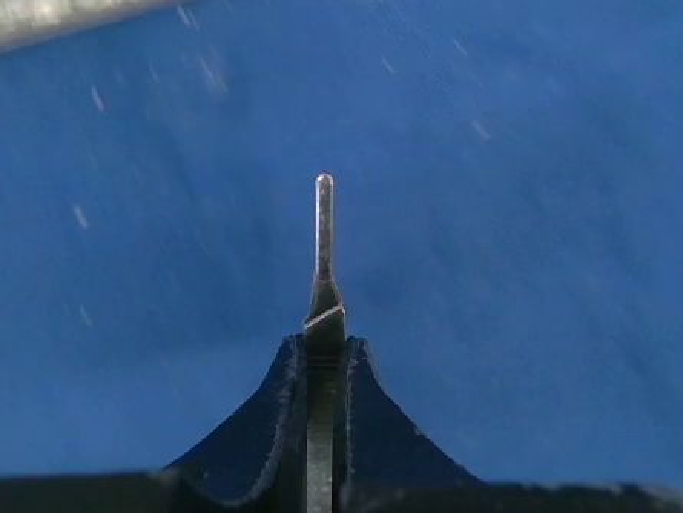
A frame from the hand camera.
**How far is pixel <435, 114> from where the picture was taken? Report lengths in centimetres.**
16.6 centimetres.

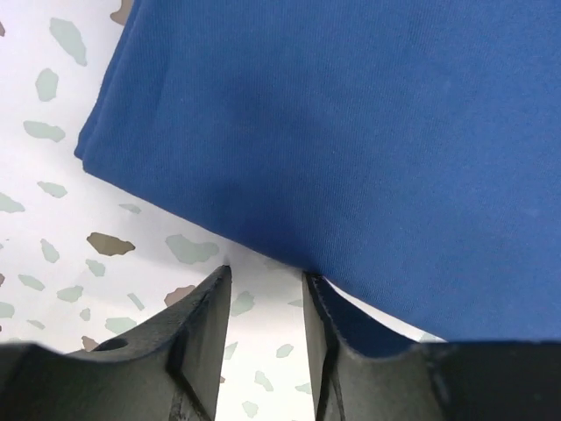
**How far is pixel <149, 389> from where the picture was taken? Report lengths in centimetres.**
5.5 centimetres.

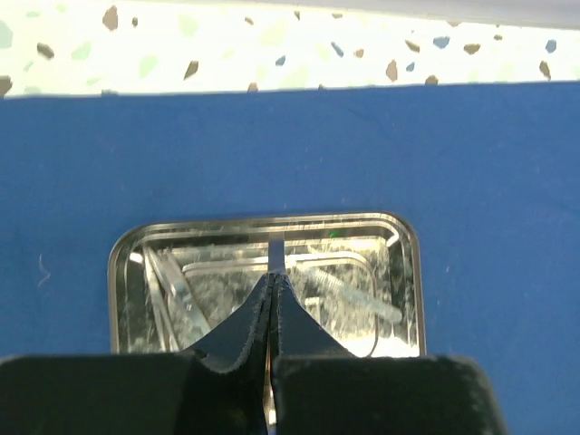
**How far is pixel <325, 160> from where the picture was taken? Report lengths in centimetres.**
29.6 centimetres.

